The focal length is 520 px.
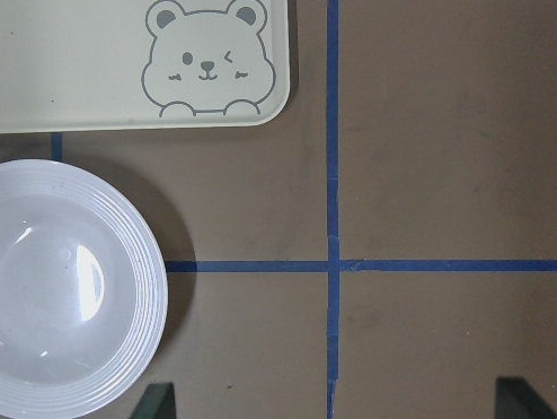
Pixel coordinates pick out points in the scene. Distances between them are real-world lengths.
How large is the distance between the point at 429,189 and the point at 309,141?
11.2 centimetres

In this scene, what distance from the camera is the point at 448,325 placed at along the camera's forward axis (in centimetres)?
45.6

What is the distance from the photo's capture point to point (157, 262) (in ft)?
1.445

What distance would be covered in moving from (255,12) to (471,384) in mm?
375

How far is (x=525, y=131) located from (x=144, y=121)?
0.329 m

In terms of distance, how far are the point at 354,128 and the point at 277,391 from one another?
244 mm

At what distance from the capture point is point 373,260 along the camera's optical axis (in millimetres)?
456

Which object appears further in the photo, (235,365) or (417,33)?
(235,365)

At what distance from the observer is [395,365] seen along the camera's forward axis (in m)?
0.462

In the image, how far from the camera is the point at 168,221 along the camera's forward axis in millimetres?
466

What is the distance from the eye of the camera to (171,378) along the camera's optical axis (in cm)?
47.7

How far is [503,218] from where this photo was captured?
44.6cm

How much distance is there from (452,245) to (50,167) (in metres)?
0.347

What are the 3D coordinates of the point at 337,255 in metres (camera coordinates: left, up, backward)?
(-0.052, -0.041, -0.458)

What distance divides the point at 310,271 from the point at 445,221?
126mm

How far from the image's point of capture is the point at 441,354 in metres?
0.459

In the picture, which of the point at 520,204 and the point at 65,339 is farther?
the point at 65,339

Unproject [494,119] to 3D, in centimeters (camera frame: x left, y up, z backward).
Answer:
(-18.5, 7.7, -43.9)

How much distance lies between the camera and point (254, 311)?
18.38 inches

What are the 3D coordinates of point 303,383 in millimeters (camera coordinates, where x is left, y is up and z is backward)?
(-23, -155, -469)
